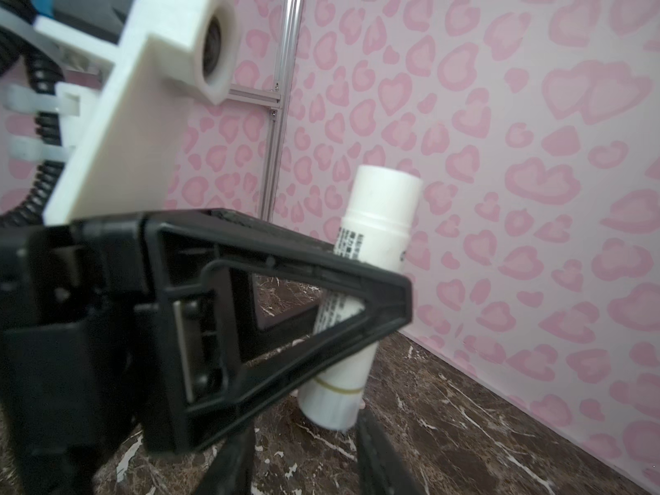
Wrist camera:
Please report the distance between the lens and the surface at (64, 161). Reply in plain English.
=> Around 8.8 cm.
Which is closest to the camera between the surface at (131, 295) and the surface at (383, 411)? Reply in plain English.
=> The surface at (131, 295), it seems.
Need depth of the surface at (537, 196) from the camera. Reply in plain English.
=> Close to 51.6 cm.
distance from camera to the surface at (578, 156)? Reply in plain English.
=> Roughly 48.0 cm from the viewpoint.
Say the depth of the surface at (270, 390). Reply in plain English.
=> About 8.6 cm from the camera.
